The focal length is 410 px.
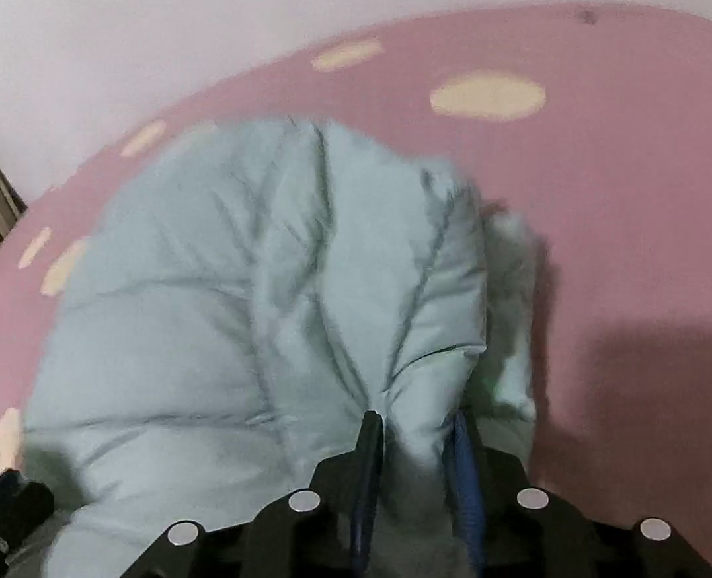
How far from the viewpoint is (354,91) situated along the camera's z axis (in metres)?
0.375

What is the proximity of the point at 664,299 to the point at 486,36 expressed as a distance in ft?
1.369

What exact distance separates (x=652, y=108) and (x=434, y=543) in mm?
337

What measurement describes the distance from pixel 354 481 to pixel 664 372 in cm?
13.0

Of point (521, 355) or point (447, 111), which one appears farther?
point (447, 111)

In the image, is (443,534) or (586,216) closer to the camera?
(443,534)

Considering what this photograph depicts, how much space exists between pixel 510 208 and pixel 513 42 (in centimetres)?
31.0

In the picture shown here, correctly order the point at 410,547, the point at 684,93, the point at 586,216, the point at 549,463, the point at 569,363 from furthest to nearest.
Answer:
the point at 684,93, the point at 586,216, the point at 569,363, the point at 549,463, the point at 410,547

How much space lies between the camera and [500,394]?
0.124m

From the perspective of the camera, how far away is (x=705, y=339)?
121 mm

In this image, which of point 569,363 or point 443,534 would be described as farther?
point 569,363

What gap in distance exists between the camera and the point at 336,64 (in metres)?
0.461

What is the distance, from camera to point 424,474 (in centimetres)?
10.3

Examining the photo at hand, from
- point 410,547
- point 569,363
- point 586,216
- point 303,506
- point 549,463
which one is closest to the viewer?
point 303,506

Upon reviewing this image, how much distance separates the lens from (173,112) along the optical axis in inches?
24.26

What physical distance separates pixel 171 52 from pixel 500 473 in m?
0.826

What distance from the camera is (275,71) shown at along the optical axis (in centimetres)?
53.5

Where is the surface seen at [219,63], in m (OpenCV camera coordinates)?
(-0.266, -0.417, 0.629)

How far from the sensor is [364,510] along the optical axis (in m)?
0.073

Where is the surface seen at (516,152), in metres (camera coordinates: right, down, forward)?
(0.101, -0.091, 0.236)

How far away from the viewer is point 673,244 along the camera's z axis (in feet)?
0.511

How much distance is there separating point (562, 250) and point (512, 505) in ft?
0.474

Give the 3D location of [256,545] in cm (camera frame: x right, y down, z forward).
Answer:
(-2.0, 4.6, 6.1)
